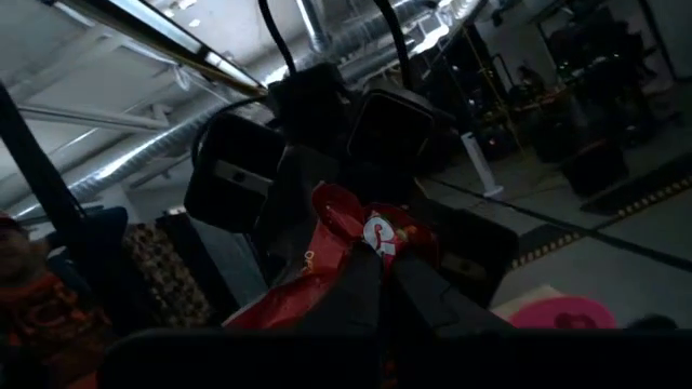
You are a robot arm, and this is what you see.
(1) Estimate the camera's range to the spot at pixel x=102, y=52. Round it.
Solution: 273 cm
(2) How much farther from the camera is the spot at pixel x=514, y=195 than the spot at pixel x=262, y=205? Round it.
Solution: 404 cm
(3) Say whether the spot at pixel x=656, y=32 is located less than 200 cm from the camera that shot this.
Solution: No
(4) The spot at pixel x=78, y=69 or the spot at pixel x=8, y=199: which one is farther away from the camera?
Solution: The spot at pixel x=8, y=199
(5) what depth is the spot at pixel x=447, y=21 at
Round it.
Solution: 522 cm
